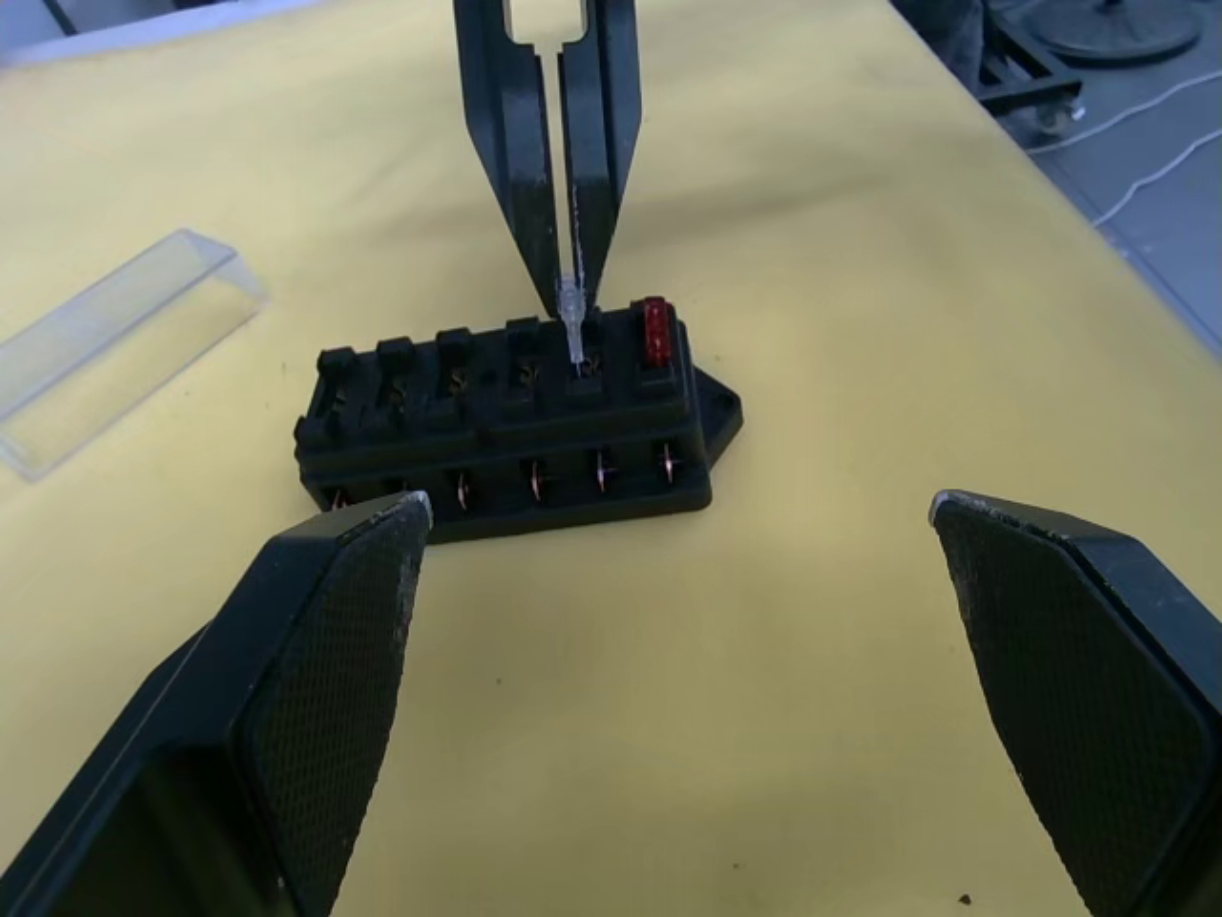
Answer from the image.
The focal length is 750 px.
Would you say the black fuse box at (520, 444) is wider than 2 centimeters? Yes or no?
yes

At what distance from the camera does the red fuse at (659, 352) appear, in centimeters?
About 15.6 centimeters.

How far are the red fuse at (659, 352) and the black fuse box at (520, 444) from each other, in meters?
Straight line: 0.035 meters.

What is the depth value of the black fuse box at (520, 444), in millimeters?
Around 160 millimeters.

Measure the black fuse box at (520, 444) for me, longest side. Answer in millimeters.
100 millimeters or so.

